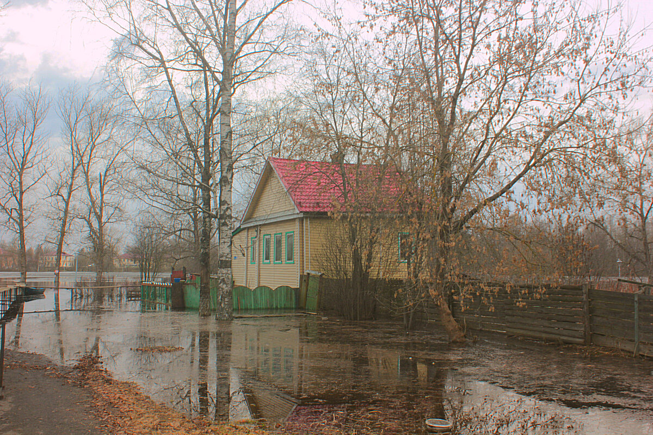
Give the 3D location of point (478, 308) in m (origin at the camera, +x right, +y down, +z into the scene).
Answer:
(3.74, 2.24, 12.89)

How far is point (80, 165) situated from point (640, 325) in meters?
41.9

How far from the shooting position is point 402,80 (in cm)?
1193

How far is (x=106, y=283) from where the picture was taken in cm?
4134

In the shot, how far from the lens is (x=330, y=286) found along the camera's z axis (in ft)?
58.0

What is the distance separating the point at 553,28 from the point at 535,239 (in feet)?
14.5

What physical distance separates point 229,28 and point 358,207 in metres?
7.10

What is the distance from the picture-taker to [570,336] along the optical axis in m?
11.2

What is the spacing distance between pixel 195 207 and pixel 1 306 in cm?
826

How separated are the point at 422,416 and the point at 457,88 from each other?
748 cm

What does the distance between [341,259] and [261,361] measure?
815 centimetres

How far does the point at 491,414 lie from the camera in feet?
20.4

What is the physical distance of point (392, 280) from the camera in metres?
16.4

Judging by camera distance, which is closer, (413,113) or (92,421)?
(92,421)

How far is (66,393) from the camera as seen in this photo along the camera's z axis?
271 inches

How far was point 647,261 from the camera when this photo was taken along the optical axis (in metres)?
22.6

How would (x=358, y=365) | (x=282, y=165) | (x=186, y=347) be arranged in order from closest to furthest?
(x=358, y=365)
(x=186, y=347)
(x=282, y=165)

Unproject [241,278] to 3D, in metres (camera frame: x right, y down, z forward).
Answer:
(-4.68, 3.35, 28.94)

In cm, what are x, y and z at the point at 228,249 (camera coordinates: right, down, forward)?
(-290, 96, 1555)

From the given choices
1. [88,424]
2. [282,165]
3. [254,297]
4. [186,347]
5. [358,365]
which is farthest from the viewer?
[282,165]

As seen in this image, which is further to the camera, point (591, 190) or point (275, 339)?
point (275, 339)

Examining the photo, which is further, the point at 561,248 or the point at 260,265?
the point at 260,265

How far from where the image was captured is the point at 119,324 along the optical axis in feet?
49.1
